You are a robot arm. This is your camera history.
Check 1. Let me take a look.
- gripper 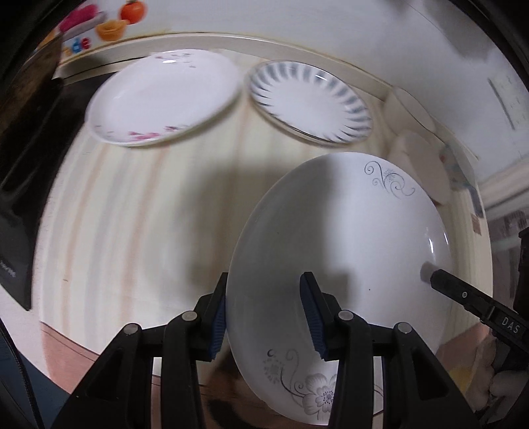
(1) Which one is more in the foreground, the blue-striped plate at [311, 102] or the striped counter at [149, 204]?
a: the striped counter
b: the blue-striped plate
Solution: a
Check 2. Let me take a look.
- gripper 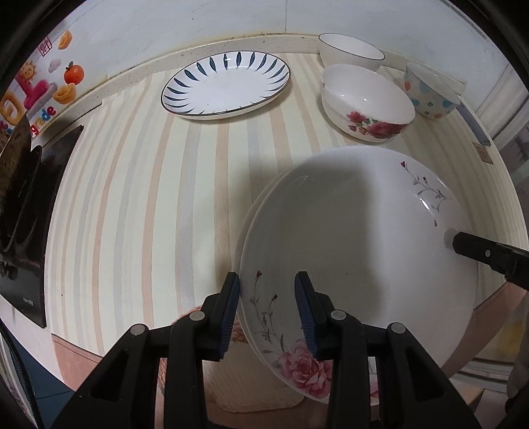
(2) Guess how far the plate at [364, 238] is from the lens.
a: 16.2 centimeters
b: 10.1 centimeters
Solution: a
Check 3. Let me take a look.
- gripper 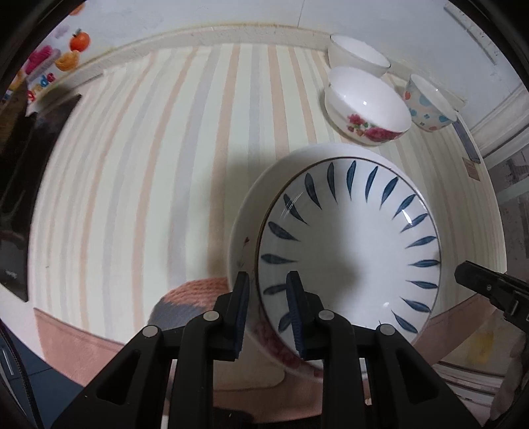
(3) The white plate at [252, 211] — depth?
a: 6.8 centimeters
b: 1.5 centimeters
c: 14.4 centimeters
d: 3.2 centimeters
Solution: c
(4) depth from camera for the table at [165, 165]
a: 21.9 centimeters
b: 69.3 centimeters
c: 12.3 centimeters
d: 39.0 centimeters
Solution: a
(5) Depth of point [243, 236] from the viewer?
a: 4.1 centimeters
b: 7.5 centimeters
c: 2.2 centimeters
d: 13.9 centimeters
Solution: d
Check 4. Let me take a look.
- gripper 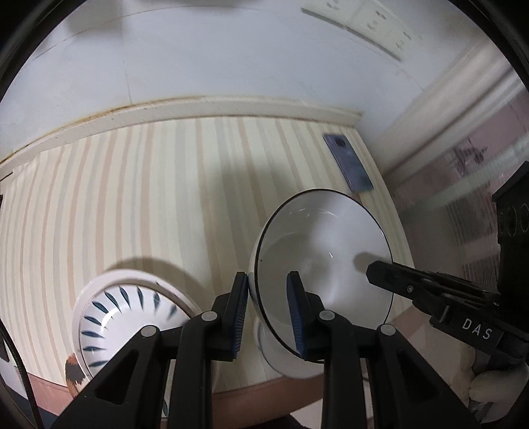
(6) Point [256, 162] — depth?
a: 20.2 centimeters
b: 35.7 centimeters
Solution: b
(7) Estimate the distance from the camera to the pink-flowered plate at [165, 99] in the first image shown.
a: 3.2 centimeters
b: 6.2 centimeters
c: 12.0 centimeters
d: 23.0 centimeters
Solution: d
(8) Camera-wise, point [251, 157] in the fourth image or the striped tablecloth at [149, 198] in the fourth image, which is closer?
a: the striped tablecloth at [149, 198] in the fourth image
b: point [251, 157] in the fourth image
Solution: a
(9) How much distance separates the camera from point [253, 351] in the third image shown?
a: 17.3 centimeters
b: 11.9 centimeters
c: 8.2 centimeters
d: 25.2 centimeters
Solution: a
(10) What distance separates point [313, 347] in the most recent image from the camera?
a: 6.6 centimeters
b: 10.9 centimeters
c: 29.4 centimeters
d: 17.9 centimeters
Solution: a
